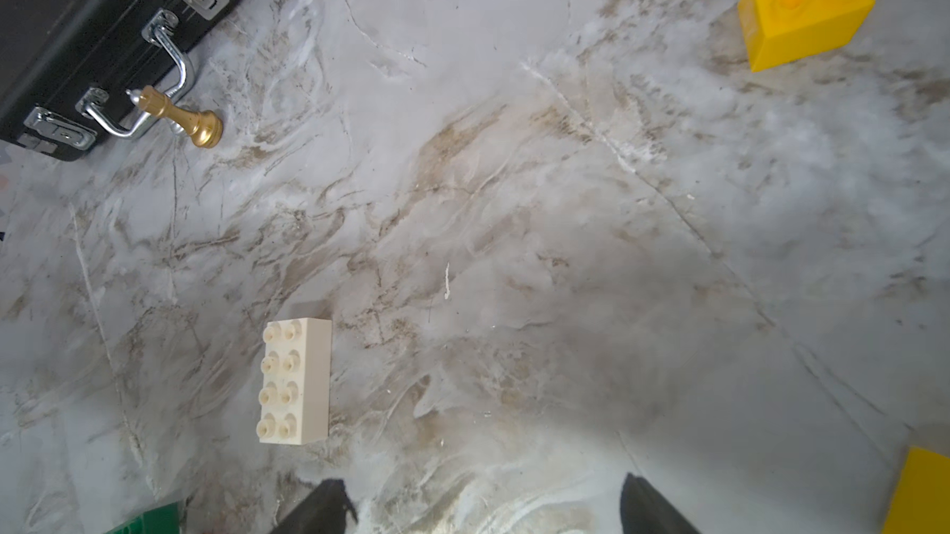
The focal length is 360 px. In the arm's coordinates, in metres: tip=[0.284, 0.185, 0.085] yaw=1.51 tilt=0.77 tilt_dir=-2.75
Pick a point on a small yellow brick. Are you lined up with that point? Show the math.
Small yellow brick: at (803, 14)
Spot straight below the gripper: (551, 448)
Gap right in the picture ≈ 0.104 m
Gap up in the picture ≈ 0.151 m
Picture right, in the arm's axes = (cos(yaw), sin(yaw)) = (cos(1.51), sin(1.51)) = (0.061, 0.998)
Picture up, in the arm's axes = (-sin(yaw), cos(yaw)) = (-0.998, 0.061)
Move = gap right × picture right + gap up × picture up = 0.104 × (0.061, 0.998) + 0.151 × (-0.998, 0.061) = (-0.144, 0.113) m
Target = tip + move = (0.284, 0.185) + (-0.144, 0.113) = (0.140, 0.298) m
Length of the move = √((-0.144)² + 0.113²) = 0.183 m
Lined up (within 0.02 m)? 0.183 ≥ 0.02, so no
